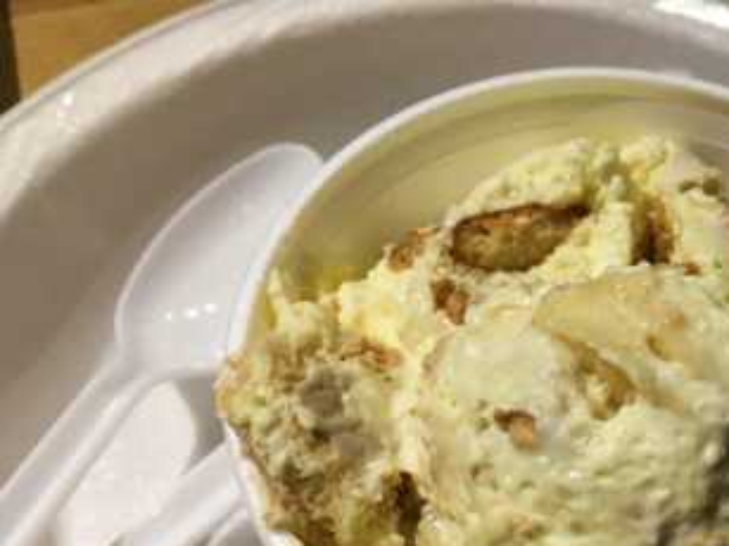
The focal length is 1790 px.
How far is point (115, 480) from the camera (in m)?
0.237
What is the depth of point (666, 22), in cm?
26.5
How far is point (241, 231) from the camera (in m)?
0.244
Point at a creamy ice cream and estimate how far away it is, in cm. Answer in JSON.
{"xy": [611, 437], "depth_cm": 18.7}
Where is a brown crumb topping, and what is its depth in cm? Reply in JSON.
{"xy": [514, 236], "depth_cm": 21.8}
